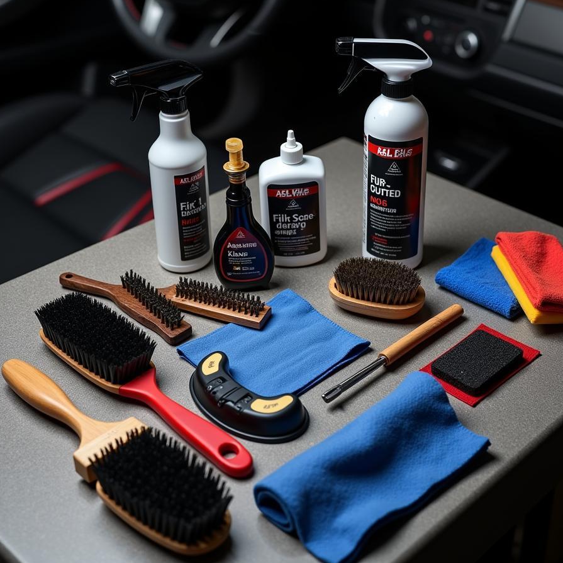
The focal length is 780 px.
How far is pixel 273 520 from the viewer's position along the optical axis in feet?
2.10

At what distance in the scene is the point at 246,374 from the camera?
80 cm

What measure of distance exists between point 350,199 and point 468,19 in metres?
0.50

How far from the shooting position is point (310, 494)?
632mm

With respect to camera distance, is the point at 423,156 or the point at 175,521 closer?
the point at 175,521

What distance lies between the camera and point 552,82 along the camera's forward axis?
1294mm

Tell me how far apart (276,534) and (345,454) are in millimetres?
86

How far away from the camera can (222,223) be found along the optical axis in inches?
41.7

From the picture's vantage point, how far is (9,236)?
1267 mm

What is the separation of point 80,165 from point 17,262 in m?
0.24

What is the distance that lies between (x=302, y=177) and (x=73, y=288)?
0.31 m

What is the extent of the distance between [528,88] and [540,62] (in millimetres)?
49

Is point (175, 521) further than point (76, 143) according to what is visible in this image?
No

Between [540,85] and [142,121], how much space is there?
0.72m

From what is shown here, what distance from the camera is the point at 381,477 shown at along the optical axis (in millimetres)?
668

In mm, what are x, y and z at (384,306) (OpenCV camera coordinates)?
(115, 28, 860)

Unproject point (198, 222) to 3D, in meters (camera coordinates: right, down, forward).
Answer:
(-0.10, -0.07, 0.93)

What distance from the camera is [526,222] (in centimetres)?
105

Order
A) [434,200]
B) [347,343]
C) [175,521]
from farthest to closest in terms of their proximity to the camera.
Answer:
1. [434,200]
2. [347,343]
3. [175,521]

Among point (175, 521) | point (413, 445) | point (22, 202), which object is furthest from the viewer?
point (22, 202)

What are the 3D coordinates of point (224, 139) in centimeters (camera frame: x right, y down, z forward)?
(-13, -32, 174)

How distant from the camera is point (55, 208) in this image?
131cm
